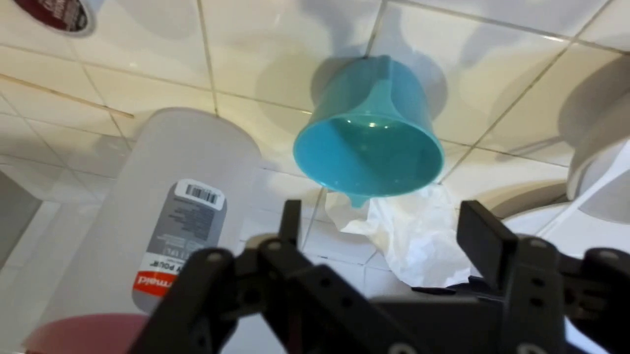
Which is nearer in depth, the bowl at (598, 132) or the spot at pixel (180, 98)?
the bowl at (598, 132)
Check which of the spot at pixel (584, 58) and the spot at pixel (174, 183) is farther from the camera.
the spot at pixel (174, 183)
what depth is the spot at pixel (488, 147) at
301 mm
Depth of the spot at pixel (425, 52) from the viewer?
232 mm
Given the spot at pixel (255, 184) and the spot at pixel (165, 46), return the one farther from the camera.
the spot at pixel (255, 184)
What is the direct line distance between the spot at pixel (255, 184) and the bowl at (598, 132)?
324 mm
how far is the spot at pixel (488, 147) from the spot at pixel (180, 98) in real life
265 mm
